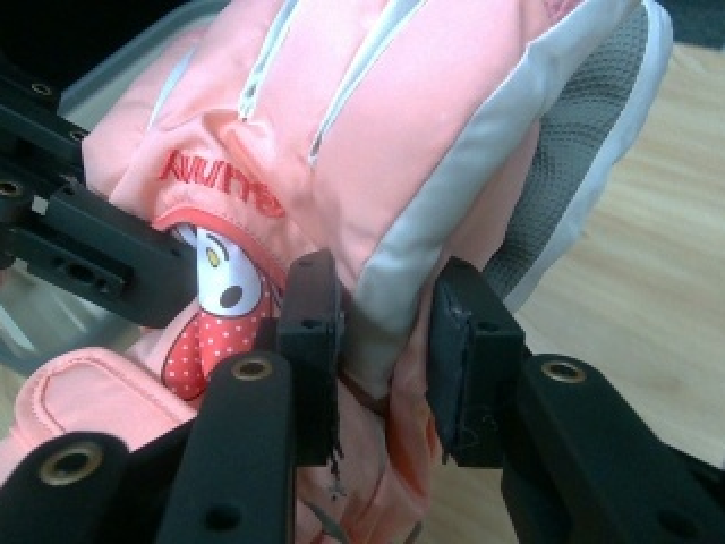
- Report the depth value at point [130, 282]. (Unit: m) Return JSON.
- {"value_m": 0.095}
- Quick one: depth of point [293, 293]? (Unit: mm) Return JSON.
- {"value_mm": 85}
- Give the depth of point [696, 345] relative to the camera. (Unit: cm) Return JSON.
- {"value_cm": 24.9}
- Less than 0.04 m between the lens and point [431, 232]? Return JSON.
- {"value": false}
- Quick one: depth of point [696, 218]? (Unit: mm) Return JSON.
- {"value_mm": 289}
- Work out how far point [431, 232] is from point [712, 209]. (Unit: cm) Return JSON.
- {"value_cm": 27.8}
